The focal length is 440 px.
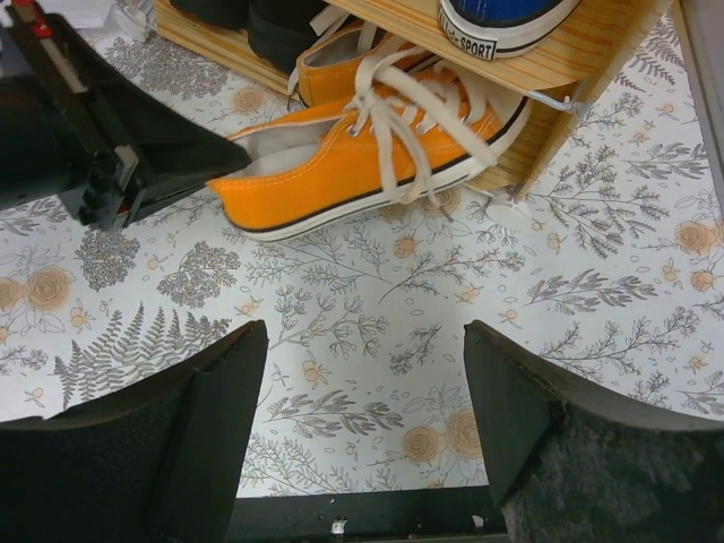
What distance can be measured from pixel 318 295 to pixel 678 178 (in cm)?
33.6

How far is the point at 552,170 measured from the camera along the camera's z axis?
397 millimetres

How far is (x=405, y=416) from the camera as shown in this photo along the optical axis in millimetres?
358

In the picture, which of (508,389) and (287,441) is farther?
(287,441)

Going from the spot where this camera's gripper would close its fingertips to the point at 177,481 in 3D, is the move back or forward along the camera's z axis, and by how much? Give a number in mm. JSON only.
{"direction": "back", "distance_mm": 69}

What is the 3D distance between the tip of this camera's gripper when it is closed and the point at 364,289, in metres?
0.23

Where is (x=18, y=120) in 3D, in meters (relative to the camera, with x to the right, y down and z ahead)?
(-0.153, -0.069, 0.193)

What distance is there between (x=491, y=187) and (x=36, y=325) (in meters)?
0.41

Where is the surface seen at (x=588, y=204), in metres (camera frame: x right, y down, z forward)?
(0.197, -0.064, 0.389)

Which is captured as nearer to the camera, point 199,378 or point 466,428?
point 199,378

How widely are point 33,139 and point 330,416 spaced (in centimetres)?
26.8

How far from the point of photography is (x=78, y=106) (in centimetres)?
20.2

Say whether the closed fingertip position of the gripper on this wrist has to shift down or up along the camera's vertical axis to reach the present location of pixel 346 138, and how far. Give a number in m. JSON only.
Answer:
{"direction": "up", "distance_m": 0.107}

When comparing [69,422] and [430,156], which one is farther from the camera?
[430,156]

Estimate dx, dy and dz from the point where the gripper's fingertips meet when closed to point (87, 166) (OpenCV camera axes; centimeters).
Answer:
(-13.0, -7.0, 5.6)

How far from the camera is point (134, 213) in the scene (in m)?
0.25

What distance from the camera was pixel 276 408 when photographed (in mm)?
363

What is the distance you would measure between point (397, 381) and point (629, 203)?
0.26 metres

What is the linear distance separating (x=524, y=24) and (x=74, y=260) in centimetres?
40.3

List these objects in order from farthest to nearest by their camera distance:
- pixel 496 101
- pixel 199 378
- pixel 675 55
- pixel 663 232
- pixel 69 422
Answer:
pixel 675 55 → pixel 663 232 → pixel 496 101 → pixel 199 378 → pixel 69 422

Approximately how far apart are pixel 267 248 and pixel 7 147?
21.5cm

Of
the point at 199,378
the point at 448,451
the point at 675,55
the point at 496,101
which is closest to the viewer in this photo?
the point at 199,378

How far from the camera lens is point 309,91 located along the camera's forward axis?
34.5 centimetres

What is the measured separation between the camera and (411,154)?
0.965 ft

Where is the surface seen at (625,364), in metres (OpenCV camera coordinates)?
(0.212, 0.072, 0.359)

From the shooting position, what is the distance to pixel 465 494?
0.35m

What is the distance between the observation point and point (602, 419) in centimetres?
6.5
